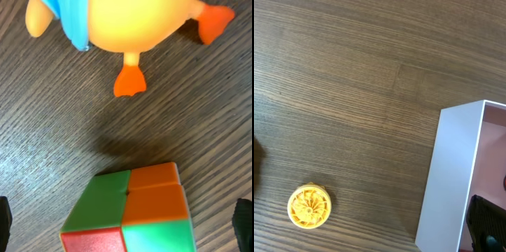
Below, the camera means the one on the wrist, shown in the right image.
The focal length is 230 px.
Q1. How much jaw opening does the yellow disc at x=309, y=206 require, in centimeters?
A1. ~5.2 centimeters.

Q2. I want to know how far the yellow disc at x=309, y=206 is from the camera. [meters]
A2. ~0.267 meters.

